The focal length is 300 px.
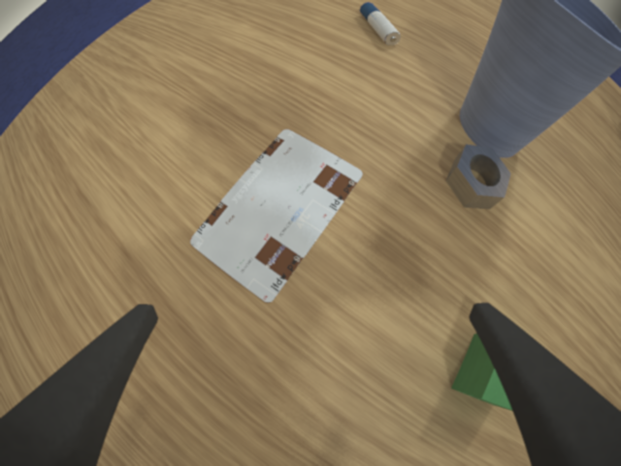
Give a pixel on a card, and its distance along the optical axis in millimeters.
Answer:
(276, 213), 154 millimeters

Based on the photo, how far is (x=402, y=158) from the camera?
6.53 inches

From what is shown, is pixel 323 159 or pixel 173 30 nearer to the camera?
pixel 323 159

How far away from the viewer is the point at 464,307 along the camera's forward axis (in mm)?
139

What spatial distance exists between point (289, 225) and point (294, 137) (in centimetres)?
5.5

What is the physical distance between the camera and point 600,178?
0.548ft

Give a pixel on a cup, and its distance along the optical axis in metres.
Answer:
[537, 70], 0.097 metres

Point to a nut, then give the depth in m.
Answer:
(486, 169), 0.156 m

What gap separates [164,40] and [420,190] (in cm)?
24.6

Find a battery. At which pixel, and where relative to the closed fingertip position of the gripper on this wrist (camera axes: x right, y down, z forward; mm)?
[380, 23], offset (54, -187, 115)

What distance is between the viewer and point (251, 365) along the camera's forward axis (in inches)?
5.14

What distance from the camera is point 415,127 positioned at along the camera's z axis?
174mm

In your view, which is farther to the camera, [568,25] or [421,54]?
[421,54]

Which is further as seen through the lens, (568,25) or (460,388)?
(460,388)

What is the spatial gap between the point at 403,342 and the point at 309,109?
0.144 metres

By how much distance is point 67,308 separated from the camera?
0.136m

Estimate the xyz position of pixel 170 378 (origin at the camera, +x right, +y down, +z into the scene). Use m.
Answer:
(-0.070, 0.072, 0.127)

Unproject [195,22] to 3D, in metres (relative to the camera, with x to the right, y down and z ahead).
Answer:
(-0.105, -0.192, 0.216)

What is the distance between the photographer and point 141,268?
0.145 m

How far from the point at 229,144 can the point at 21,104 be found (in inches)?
85.37

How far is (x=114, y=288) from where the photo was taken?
141 millimetres
